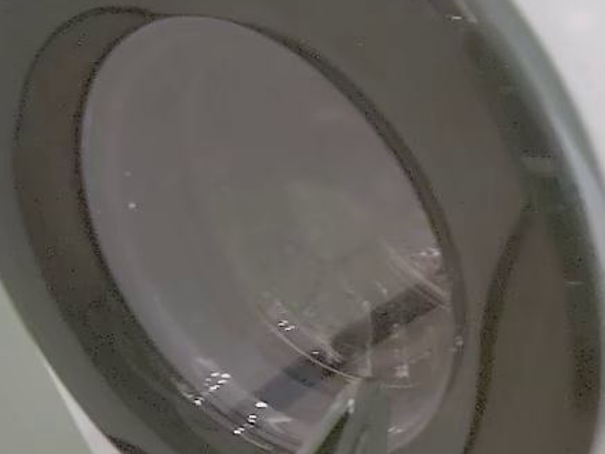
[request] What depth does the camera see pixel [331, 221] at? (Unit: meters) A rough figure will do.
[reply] 0.47
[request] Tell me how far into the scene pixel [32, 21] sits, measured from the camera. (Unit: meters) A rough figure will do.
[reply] 0.47
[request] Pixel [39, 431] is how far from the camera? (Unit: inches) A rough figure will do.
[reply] 32
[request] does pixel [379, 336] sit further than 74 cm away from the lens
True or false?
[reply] False.
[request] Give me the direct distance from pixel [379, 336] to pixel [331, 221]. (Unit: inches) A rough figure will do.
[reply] 3
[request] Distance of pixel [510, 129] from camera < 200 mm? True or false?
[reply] False.
